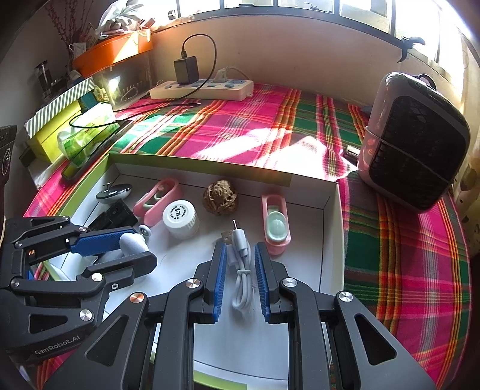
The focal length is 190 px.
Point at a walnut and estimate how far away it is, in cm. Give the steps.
Pixel: (220, 201)
Opposite edges: (220, 180), (220, 215)
Size in pixels = 215 - 180 = 35 px
True size ~ 2.7 cm
Depth = focal length * true size / size in pixels = 190 * 2.7 / 35 = 14.7 cm
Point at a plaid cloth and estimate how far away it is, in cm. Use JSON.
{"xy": [284, 134], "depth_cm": 23.3}
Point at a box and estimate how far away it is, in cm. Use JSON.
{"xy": [237, 352], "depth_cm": 9.0}
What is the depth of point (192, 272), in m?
0.13
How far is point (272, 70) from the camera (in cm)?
36.3
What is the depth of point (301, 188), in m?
0.14
